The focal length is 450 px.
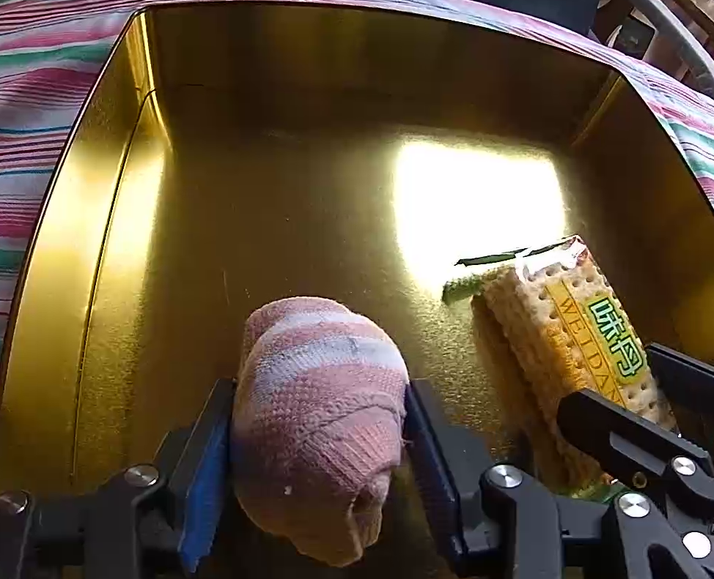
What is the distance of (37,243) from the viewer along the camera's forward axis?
10.2 cm

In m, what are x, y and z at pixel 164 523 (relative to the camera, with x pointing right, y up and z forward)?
(-0.033, -0.043, 0.068)

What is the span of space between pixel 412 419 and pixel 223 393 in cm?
4.7

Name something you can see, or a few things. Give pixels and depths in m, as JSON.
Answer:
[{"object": "gold metal tin", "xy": [90, 169], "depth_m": 0.140}]

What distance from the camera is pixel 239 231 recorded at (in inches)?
6.87

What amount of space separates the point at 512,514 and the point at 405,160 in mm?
172

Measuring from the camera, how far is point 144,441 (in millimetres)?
130

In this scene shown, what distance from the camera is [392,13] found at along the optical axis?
0.623ft

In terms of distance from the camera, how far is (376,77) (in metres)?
0.22

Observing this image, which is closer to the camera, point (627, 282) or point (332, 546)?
point (332, 546)

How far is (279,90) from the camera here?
8.62 inches

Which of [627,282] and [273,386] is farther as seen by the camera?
[627,282]

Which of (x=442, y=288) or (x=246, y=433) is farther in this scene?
(x=442, y=288)

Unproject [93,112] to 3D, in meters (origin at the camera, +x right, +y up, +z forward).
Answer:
(-0.095, 0.064, 0.134)

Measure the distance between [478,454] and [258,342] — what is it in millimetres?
61

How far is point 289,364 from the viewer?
0.10 metres

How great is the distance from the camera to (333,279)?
0.17m

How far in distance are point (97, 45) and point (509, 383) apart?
30.0cm
